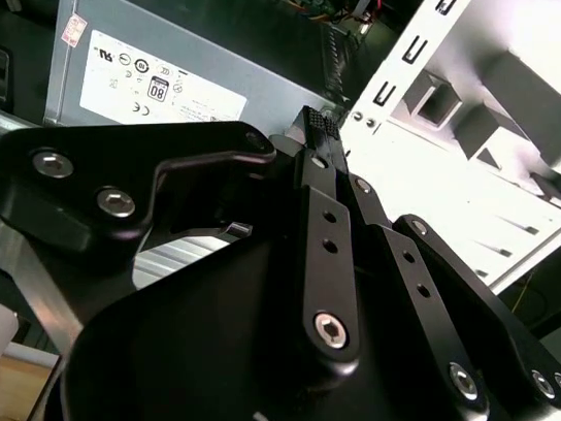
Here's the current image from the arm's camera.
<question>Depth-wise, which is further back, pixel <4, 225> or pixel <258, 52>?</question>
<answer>pixel <258, 52></answer>
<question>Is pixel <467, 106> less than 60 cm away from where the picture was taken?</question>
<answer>yes</answer>
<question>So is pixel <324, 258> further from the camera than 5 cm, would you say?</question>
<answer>yes</answer>
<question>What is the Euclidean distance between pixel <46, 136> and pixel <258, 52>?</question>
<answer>14.6 cm</answer>
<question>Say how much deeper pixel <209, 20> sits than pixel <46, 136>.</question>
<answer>12.8 cm</answer>
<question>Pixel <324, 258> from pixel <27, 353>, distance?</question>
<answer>110.8 cm</answer>
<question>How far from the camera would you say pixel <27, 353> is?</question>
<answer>95.6 cm</answer>
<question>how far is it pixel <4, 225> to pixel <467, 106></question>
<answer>37.0 cm</answer>
